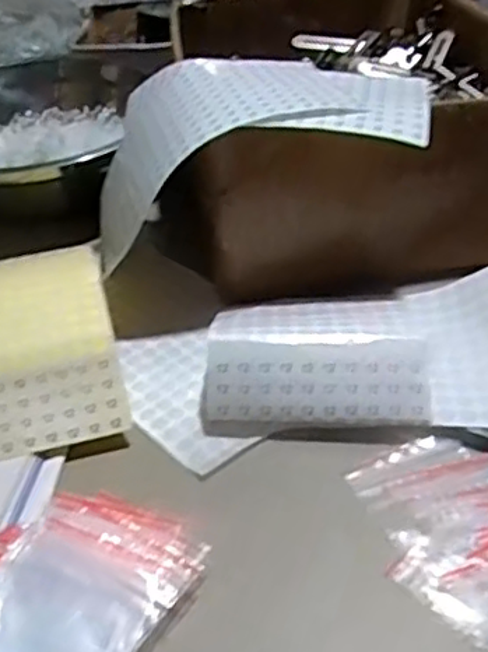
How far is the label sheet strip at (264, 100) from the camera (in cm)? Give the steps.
Opposite edges: (100, 215), (426, 83)
True span ≈ 24.8 cm
Span in the image = sqrt((426 - 100)^2 + (215 - 83)^2) = 352 px
Focal length ≈ 790 px
Distance = focal length * true span / span in the image = 790 * 24.8 / 352 = 55.7 cm
